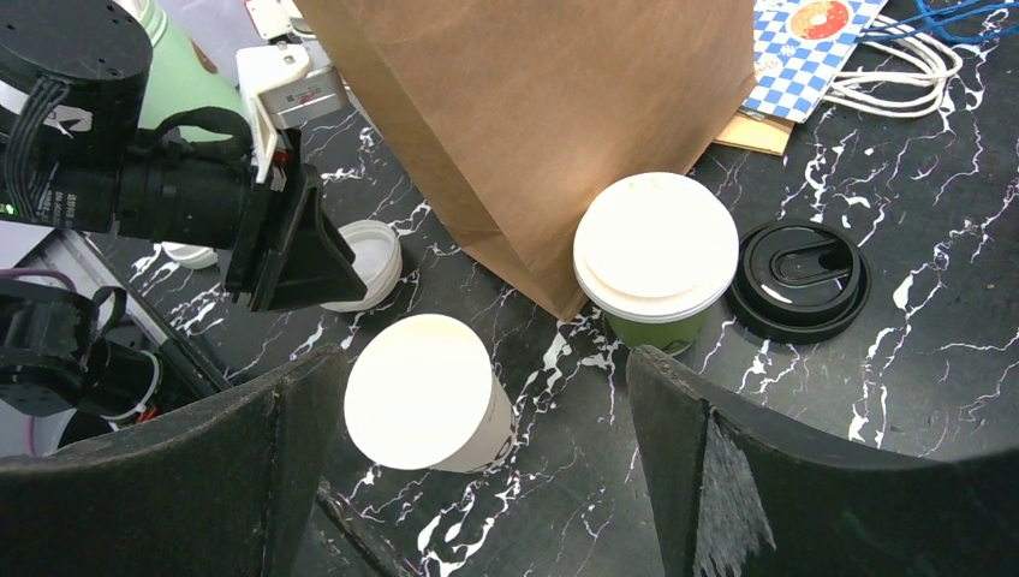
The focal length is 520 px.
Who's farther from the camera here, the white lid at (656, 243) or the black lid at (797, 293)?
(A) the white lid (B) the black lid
(B) the black lid

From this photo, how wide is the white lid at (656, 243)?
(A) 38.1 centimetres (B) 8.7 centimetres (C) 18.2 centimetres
(B) 8.7 centimetres

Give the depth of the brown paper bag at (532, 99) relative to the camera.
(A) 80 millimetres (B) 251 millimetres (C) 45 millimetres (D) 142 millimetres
(B) 251 millimetres

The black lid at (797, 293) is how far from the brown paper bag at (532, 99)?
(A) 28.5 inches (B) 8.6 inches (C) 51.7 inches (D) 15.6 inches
(B) 8.6 inches

